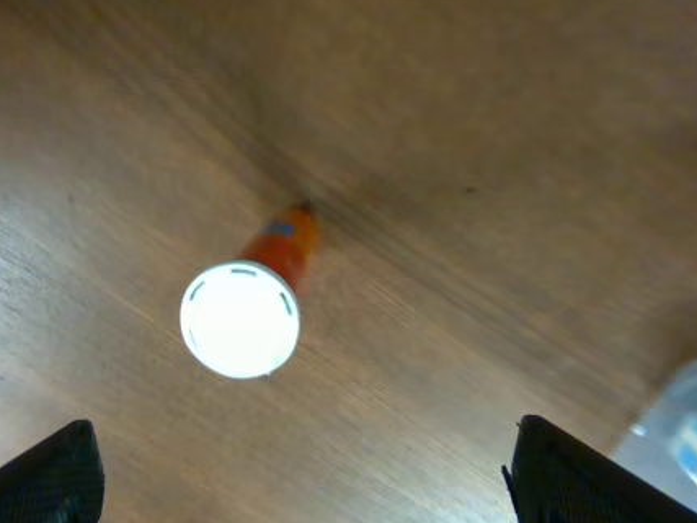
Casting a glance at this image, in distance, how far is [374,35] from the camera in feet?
0.870

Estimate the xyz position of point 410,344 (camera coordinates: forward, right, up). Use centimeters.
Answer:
(29.9, 3.4, -4.6)

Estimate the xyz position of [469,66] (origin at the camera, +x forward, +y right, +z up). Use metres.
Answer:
(0.268, 0.060, 0.097)

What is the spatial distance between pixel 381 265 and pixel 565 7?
0.509ft

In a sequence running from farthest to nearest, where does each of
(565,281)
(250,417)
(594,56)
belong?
(250,417) → (565,281) → (594,56)

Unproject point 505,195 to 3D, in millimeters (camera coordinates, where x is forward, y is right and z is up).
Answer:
(281, 81, 34)

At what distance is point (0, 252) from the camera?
292mm

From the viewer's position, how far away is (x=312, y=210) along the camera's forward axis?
11.16 inches

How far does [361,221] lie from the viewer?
285 mm

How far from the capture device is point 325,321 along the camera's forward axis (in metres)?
0.297

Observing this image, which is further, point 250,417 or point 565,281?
point 250,417

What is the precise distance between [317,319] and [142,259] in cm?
10.4

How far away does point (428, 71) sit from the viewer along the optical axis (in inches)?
10.56

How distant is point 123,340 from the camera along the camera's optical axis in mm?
302

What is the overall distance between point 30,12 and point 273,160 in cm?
14.9

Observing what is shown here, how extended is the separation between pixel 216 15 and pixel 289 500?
0.280m

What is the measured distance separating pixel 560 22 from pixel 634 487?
0.250m

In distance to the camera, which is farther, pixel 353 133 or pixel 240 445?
pixel 240 445

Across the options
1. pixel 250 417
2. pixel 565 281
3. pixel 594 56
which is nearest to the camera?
pixel 594 56

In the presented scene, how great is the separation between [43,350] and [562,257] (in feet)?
0.988

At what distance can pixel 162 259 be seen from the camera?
0.291 m

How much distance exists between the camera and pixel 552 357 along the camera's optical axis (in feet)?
0.980

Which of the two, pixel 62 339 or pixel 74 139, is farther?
pixel 62 339
